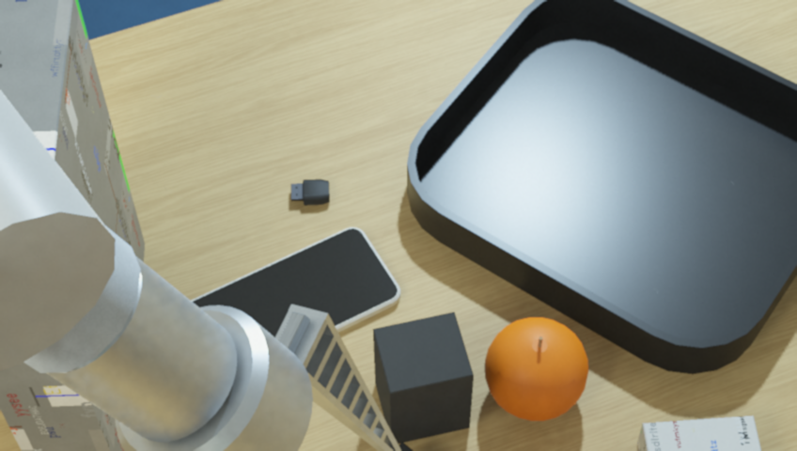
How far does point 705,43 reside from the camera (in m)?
1.12

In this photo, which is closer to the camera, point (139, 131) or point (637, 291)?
point (637, 291)

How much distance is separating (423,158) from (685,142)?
7.85 inches

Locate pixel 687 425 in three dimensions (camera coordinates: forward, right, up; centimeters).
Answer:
(95.6, 18.7, -12.9)

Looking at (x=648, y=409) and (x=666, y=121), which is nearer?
(x=648, y=409)

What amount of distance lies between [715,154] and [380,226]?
259mm

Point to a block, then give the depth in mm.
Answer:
[423, 377], 923 mm

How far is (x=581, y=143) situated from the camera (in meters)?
1.11

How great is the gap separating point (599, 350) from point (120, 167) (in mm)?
349

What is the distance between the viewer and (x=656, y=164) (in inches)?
43.42

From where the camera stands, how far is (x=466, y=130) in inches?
44.17

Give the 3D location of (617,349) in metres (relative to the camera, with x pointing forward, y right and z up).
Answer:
(1.020, 0.151, -0.085)

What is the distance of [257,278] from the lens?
1.04 meters

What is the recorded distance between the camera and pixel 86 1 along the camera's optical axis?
7.531ft

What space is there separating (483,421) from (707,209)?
0.784 ft

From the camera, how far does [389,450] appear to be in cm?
77.4

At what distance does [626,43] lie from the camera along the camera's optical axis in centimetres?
116.8

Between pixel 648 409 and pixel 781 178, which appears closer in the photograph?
pixel 648 409
